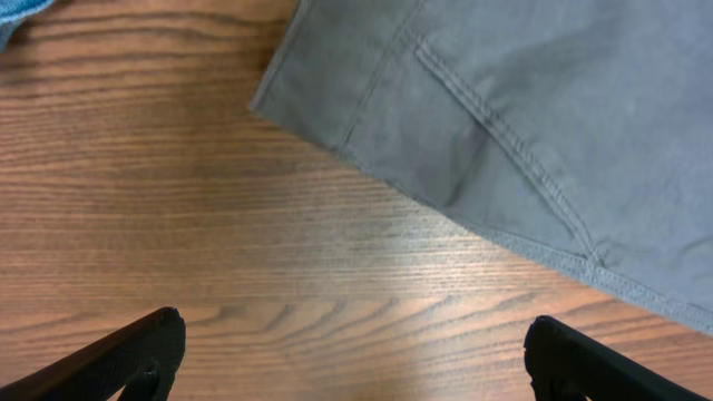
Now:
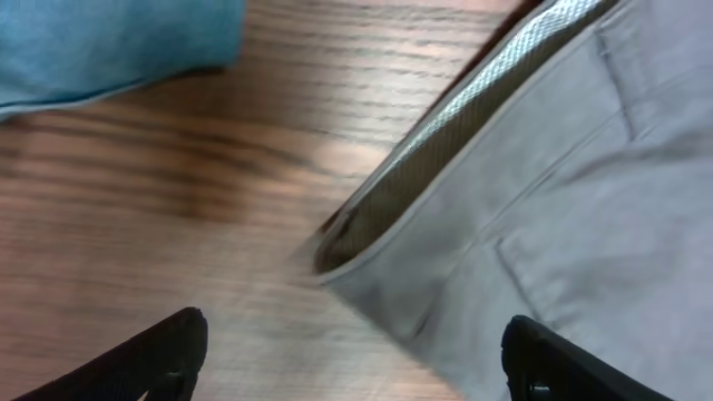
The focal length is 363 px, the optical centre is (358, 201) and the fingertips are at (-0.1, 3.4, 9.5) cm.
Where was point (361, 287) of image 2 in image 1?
[280, 110]
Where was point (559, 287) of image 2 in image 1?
[490, 84]
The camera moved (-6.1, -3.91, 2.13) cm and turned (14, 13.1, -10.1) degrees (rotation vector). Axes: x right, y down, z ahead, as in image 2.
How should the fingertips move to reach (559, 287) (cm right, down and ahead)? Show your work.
Same point in image 1: (490, 84)
Lens distortion: small
Corrected for the turn = (490, 84) rotated by (-14, -13.1, 10.1) degrees = (408, 196)
Disparity in x = 408 - 559 = -151 px
Pixels from centre = 408 - 358 = 50 px
Depth = (focal length * move right - pixels from centre * move ahead) / disparity = (363 * (-6.1) - 50 * 2.13) / (-151) = (-2214.3 - 106.5) / (-151) = -2320.8 / (-151) = 15.4 cm
Right of the camera = (x - centre x) * depth / focal length = (559 - 358) * 15.4 / 363 = 8.5 cm
Down from the camera = (y - centre y) * depth / focal length = (287 - 201) * 15.4 / 363 = 3.6 cm
Offset = (right, down, depth) - fingertips = (8.5, 3.6, 15.4) - (-0.1, 3.4, 9.5) = (8.6, 0.2, 5.9) cm
If I closed now, would that point be between the fingertips? no
